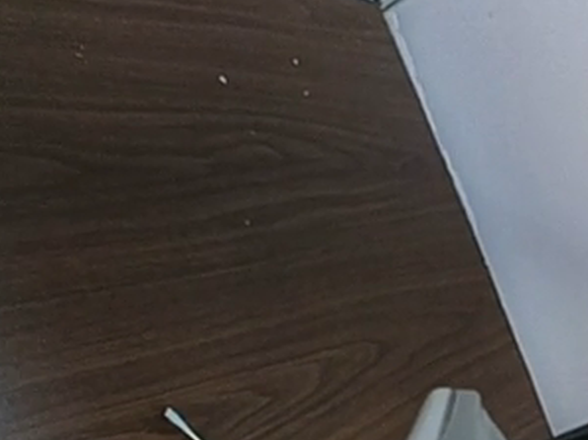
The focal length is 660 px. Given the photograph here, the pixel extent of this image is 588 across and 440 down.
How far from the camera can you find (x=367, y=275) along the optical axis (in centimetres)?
60.2

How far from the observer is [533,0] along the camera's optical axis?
2.531 ft

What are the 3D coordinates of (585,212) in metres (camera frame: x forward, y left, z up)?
(0.739, -0.344, 0.015)

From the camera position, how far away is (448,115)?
855 mm

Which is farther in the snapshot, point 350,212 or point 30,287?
point 350,212

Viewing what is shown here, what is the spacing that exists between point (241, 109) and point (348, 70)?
0.197m

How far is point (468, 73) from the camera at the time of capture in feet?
2.742

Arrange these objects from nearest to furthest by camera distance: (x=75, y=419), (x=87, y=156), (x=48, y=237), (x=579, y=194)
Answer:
(x=75, y=419), (x=48, y=237), (x=87, y=156), (x=579, y=194)

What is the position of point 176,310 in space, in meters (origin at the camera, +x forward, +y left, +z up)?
(0.446, 0.080, -0.059)

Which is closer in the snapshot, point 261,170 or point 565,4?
point 261,170

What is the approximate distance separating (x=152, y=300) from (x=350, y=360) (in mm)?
186

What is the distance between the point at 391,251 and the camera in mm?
646

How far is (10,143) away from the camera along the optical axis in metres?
0.409

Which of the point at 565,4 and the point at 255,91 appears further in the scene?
the point at 565,4

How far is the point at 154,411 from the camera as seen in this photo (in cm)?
40.0

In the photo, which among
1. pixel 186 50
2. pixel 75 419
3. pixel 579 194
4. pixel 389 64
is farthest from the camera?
pixel 389 64

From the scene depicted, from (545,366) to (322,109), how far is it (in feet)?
1.390

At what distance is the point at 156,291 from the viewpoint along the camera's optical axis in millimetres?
440

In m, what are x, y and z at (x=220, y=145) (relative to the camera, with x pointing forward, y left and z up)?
(0.541, 0.061, 0.061)

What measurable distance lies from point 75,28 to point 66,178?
131mm

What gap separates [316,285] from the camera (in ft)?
1.809

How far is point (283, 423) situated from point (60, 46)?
320 millimetres

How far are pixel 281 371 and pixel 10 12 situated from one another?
13.08 inches
